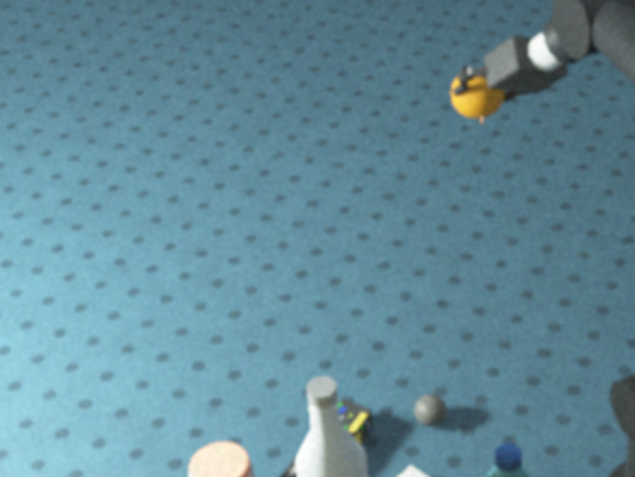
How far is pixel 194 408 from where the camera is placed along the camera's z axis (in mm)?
1630

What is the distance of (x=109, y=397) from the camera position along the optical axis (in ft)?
5.455

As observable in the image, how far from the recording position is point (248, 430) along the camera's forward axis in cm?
158.8

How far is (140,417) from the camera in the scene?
1627mm

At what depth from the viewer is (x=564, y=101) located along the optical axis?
7.067ft
